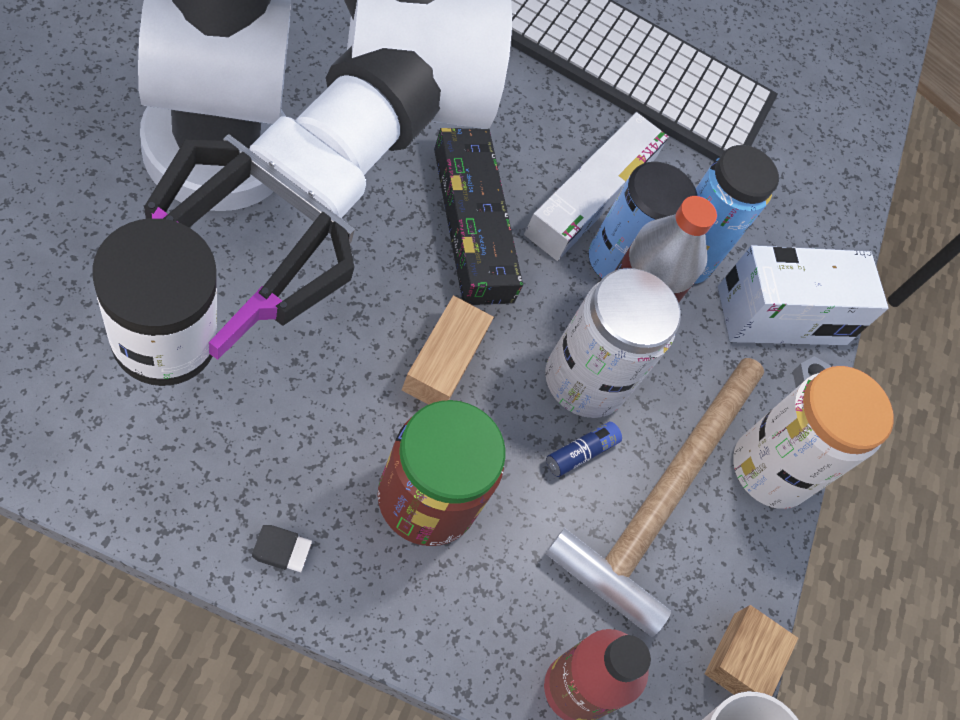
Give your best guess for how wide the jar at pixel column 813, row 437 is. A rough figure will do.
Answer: 8 centimeters
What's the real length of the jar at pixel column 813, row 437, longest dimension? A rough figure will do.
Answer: 15 centimeters
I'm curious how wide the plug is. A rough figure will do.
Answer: 4 centimeters
